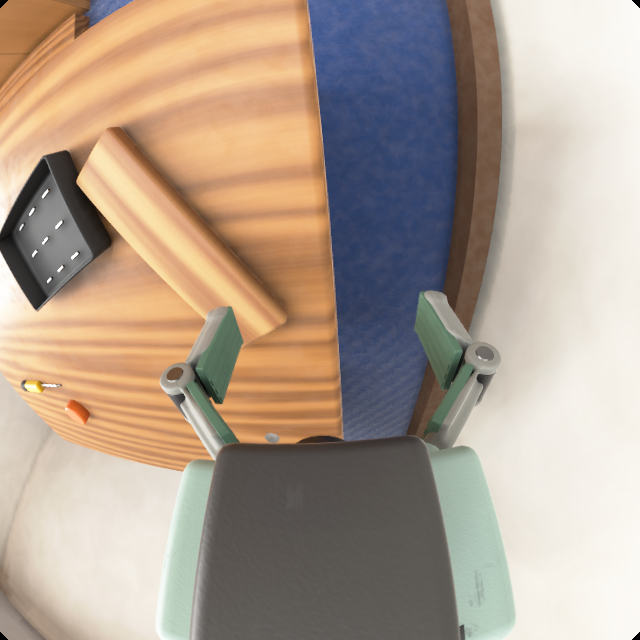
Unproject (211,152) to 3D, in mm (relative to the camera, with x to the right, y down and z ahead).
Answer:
(-90, -139, 181)

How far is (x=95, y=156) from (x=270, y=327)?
24.4 centimetres

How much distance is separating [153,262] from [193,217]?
61mm

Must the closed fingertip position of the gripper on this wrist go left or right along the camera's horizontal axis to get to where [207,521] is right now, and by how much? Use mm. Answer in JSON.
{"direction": "left", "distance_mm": 18}

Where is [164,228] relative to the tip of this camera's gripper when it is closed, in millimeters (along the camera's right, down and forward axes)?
(-139, -79, 62)

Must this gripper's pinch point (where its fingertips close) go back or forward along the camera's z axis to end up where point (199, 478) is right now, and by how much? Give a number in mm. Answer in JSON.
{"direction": "back", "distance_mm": 87}

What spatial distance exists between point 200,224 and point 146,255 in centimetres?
6.4

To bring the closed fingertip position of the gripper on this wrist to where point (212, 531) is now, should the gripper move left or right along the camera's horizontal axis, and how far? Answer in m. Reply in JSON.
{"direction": "left", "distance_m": 0.017}

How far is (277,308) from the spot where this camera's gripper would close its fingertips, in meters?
0.129

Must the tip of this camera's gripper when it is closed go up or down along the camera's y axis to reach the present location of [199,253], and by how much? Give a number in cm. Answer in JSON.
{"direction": "up", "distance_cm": 5.7}

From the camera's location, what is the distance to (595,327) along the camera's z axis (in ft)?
1.254

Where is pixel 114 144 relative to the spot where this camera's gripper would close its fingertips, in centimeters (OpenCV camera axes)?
(-17.7, -14.7, 0.9)

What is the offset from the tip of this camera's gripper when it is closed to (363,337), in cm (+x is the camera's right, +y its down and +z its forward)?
(18.6, 7.7, 102.4)

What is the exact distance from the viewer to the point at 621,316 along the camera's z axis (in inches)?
11.84

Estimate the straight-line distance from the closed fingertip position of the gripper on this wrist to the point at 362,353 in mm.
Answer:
1111

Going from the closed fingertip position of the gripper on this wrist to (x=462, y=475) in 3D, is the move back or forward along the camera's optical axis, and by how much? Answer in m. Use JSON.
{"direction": "back", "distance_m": 0.092}

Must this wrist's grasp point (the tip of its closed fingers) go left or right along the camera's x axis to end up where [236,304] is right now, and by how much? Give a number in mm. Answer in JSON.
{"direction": "left", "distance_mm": 83}

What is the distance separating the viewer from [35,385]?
38.2 centimetres

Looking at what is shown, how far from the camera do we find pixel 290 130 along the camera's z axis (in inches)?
6.83

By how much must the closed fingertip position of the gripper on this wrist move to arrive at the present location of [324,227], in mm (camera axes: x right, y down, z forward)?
(1, -80, 91)
